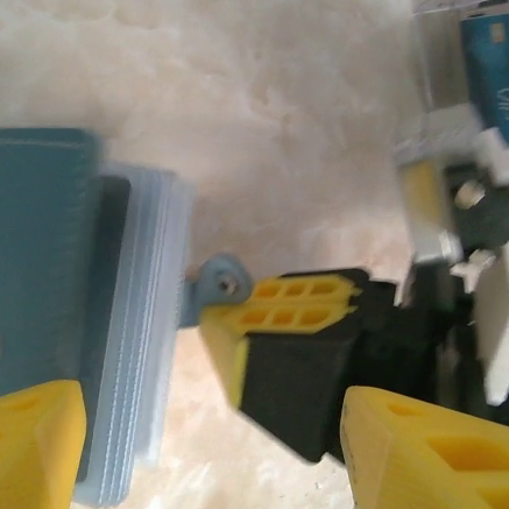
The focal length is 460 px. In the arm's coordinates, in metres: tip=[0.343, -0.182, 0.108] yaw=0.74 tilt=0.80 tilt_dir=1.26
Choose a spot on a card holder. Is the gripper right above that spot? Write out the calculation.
Card holder: pixel (7, 294)
Spot straight below the gripper: (37, 316)
Error right in the image ≈ -0.020 m
Error up in the image ≈ 0.015 m
Image right, in the arm's axes = (cos(yaw), sin(yaw)) = (cos(0.74), sin(0.74)) = (0.738, 0.674)
Image up, in the arm's axes = (-sin(yaw), cos(yaw)) = (-0.674, 0.738)
Move = error right × image right + error up × image up = -0.020 × (0.738, 0.674) + 0.015 × (-0.674, 0.738) = (-0.025, -0.002) m
Target = tip + move = (0.343, -0.182) + (-0.025, -0.002) = (0.318, -0.184) m
Distance to move = √((-0.025)² + (-0.002)²) = 0.025 m
Lined up (within 0.02 m)? 0.025 ≥ 0.02, so no
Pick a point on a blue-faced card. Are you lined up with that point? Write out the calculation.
Blue-faced card: pixel (504, 66)
Spot straight below the gripper: (37, 316)
Error right in the image ≈ 0.262 m
Error up in the image ≈ 0.122 m
Image right, in the arm's axes = (cos(yaw), sin(yaw)) = (cos(0.74), sin(0.74)) = (0.738, 0.674)
Image up, in the arm's axes = (-sin(yaw), cos(yaw)) = (-0.674, 0.738)
Move = error right × image right + error up × image up = 0.262 × (0.738, 0.674) + 0.122 × (-0.674, 0.738) = (0.111, 0.267) m
Target = tip + move = (0.343, -0.182) + (0.111, 0.267) = (0.454, 0.085) m
Distance to move = √(0.111² + 0.267²) = 0.289 m
Lined up (within 0.02 m)? 0.289 ≥ 0.02, so no
